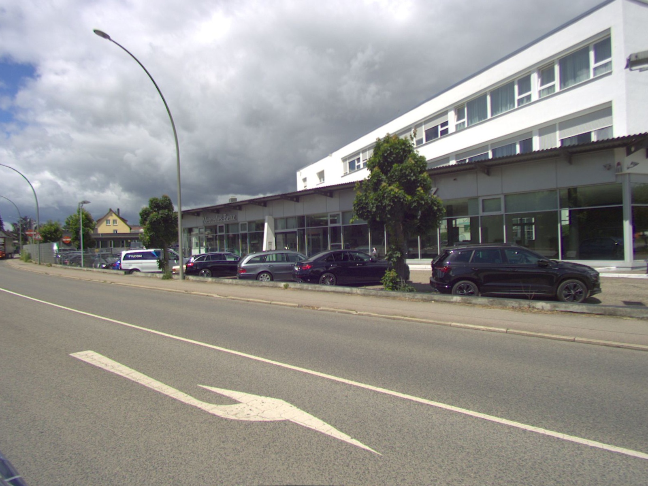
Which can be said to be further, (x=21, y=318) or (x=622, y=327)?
(x=21, y=318)

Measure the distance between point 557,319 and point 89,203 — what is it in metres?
30.6

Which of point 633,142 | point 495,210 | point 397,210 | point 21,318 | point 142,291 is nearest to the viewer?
point 21,318

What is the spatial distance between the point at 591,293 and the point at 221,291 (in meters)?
10.8

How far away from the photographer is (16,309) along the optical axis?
9.99 meters

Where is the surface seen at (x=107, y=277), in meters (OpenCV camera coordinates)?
(-11.98, 1.86, 21.62)

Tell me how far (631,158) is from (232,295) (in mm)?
16703

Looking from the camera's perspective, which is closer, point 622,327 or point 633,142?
point 622,327

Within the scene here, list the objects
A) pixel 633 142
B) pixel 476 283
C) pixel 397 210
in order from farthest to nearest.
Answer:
pixel 633 142, pixel 397 210, pixel 476 283

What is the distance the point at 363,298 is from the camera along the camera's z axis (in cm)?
1112

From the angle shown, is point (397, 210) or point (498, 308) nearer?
point (498, 308)

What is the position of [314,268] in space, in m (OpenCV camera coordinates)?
(-0.38, 0.91, 14.94)

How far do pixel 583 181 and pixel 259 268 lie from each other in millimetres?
14431

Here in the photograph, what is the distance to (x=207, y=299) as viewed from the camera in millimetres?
12181

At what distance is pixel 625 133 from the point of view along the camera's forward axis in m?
16.8

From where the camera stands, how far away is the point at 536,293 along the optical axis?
11069 mm

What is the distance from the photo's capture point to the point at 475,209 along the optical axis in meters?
21.6

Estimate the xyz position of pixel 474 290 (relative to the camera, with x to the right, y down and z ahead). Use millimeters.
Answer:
(4099, 1259, 11378)

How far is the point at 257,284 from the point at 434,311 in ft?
24.6

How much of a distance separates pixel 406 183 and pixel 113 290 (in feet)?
37.7

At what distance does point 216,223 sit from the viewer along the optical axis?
3777 centimetres

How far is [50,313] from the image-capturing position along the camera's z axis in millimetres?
9041

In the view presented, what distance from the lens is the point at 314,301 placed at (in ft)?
35.0
